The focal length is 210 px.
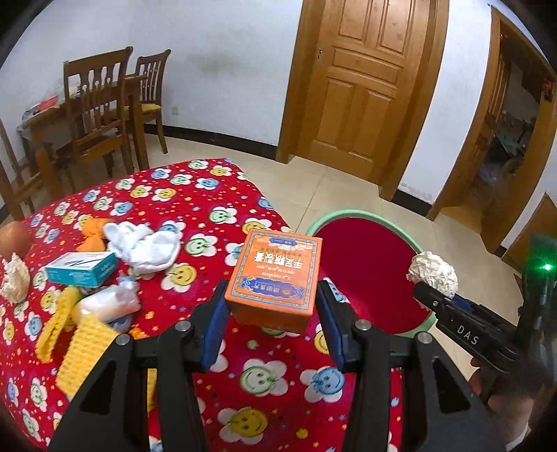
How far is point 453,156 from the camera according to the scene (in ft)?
3.523

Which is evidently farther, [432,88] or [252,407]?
[432,88]

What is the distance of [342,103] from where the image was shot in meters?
1.390

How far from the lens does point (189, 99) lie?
62.13 inches

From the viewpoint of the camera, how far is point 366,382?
4.5cm

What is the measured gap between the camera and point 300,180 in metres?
1.519

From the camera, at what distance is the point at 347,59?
3.768 ft

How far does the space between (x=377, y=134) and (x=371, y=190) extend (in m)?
0.462

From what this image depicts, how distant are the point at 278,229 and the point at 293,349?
150 mm

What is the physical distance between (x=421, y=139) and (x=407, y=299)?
1333mm

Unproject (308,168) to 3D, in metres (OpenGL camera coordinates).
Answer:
(0.260, 0.502, -1.680)

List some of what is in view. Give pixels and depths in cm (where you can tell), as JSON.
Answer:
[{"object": "orange box", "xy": [277, 278], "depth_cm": 10.5}, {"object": "basin", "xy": [331, 216], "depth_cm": 35.3}, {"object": "white cloth", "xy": [146, 247], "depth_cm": 18.1}, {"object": "onion", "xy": [14, 238]}, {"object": "paper ball", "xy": [433, 271], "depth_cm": 17.5}, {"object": "teal box", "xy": [82, 268]}]

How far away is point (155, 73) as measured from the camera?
114.1 cm

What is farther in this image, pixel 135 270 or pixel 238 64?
pixel 238 64

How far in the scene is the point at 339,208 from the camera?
1.334 m

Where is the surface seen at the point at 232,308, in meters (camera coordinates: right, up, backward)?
(-0.023, -0.041, -0.105)

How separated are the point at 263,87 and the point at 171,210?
149.2cm

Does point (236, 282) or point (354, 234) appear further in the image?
point (354, 234)
